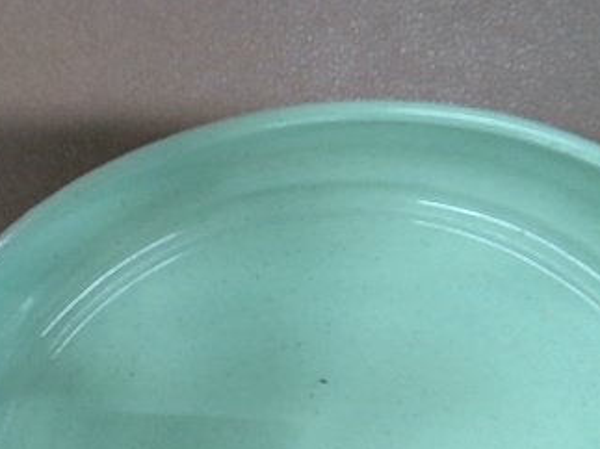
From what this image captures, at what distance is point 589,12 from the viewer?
0.15 metres

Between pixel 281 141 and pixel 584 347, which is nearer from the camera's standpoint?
pixel 281 141

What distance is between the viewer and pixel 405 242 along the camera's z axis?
0.15 metres

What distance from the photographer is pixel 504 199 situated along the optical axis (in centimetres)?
14.1

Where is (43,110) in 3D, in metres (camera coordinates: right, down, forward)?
(-0.051, -0.023, 0.143)

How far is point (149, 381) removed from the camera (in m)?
0.15

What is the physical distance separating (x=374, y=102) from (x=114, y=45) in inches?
2.08

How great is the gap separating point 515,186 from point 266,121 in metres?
0.05

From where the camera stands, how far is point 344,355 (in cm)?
14.9

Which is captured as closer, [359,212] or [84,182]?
[84,182]

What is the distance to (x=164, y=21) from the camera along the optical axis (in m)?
0.14

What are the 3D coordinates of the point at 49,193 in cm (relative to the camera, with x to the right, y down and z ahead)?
(-5.2, -0.6, 14.5)

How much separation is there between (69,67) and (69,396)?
68 mm

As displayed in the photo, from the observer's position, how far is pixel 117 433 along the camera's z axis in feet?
0.49

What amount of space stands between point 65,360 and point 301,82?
0.07m

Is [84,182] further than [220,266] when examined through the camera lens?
No

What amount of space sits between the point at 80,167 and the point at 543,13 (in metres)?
0.09

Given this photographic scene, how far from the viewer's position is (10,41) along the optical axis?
141 millimetres

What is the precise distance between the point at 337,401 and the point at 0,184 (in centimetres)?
8.3

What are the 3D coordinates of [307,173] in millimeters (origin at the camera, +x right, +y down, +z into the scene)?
(1, -9, 138)

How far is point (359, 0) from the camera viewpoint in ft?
0.47
